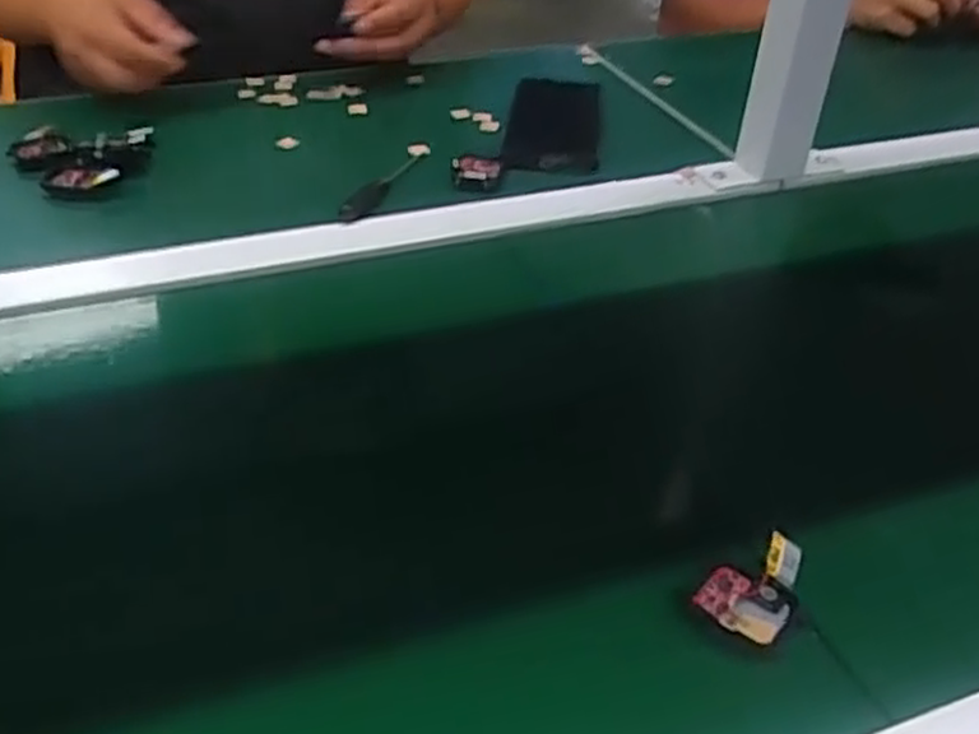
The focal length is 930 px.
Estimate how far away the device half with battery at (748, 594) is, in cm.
40.8
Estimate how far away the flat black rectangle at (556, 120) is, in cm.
79.4
